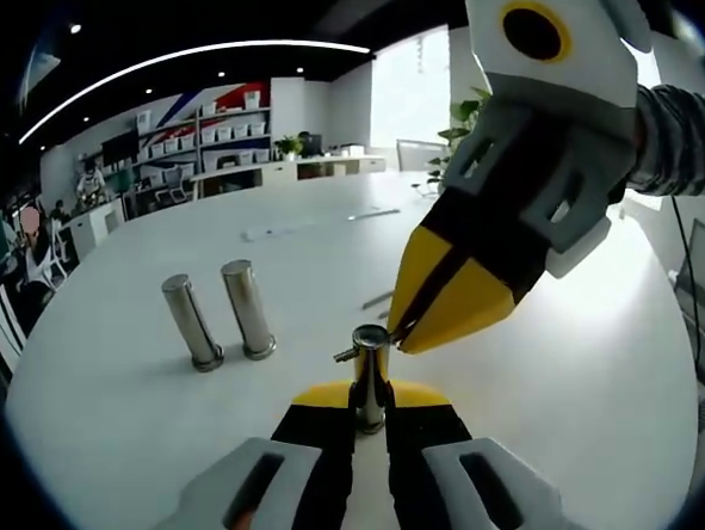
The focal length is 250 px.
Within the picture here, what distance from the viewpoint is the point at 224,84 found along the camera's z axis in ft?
12.164

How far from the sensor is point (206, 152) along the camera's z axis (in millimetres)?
3841

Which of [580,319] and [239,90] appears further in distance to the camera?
[239,90]

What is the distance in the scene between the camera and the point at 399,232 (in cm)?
37.4

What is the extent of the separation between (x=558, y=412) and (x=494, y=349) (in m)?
0.070

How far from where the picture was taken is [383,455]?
0.316 ft

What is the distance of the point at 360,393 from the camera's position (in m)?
0.098

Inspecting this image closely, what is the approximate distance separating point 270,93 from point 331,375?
5625 mm

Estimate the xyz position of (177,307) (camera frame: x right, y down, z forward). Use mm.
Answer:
(-103, 24, 121)

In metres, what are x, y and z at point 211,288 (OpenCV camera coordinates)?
(-0.149, 0.024, 0.238)

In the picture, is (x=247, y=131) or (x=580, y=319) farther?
(x=247, y=131)

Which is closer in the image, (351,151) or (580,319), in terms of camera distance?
(580,319)

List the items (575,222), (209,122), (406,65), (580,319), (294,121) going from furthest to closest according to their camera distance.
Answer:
(294,121) > (209,122) > (406,65) > (580,319) > (575,222)

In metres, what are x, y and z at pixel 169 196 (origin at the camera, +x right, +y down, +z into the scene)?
(-3.257, -1.228, 3.526)

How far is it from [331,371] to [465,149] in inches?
5.70

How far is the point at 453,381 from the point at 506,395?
0.036 m

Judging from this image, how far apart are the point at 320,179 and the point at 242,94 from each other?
15.875ft

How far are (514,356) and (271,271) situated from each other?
24.6 cm

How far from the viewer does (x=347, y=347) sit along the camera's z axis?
16.7cm

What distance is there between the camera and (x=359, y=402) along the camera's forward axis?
0.331 ft

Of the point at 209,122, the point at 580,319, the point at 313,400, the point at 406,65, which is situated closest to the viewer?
the point at 313,400

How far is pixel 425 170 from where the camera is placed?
5.113 ft

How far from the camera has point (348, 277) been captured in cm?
25.5
